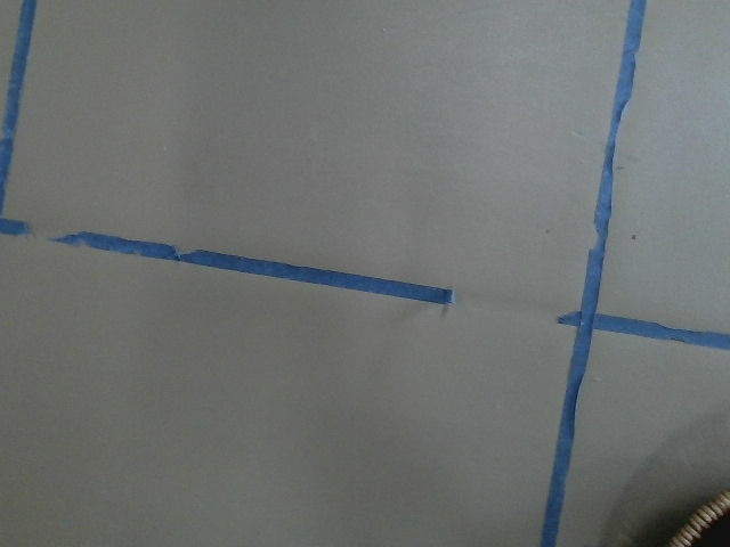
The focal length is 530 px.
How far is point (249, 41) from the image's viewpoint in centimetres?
34.6

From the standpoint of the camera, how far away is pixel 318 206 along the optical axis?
0.34m

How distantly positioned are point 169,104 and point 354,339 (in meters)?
0.20

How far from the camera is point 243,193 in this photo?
1.130 ft

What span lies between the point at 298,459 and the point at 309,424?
0.079 ft

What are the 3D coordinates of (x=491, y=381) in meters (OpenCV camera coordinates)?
(0.080, 0.070, 0.338)

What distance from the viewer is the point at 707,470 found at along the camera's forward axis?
334 millimetres

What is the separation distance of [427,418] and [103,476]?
21.5 centimetres

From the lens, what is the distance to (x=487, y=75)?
0.34 meters

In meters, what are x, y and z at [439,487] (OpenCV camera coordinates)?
(0.047, 0.138, 0.338)

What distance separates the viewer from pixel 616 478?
1.099 feet

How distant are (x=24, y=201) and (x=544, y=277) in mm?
344

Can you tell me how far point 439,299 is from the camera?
0.34m

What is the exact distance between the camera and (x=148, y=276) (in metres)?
0.34

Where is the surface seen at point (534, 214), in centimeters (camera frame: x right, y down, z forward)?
(10.8, -3.7, 33.9)

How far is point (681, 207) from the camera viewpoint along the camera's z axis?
0.34 meters

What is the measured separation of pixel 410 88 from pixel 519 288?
0.15 metres

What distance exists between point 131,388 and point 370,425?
0.16m
